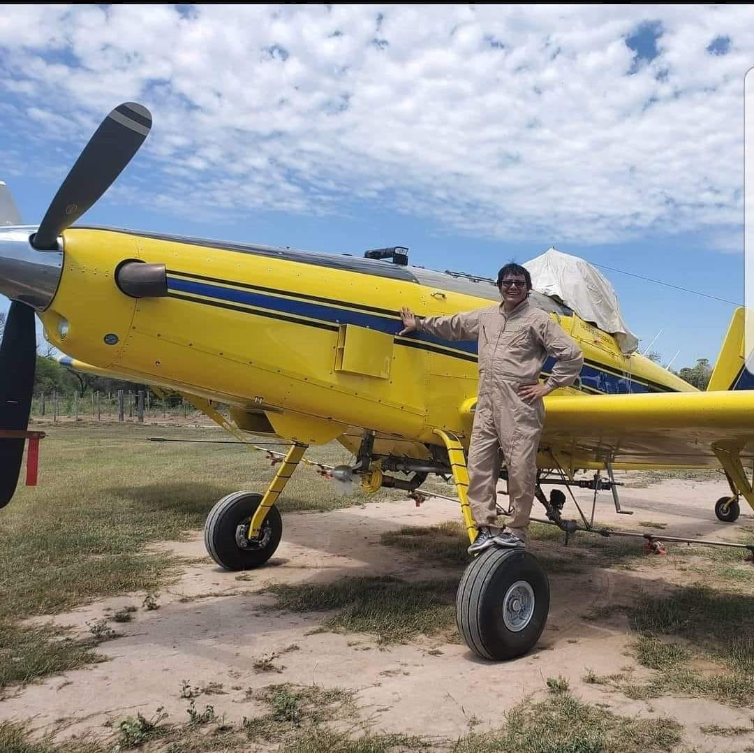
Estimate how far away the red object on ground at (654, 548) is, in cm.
773.6
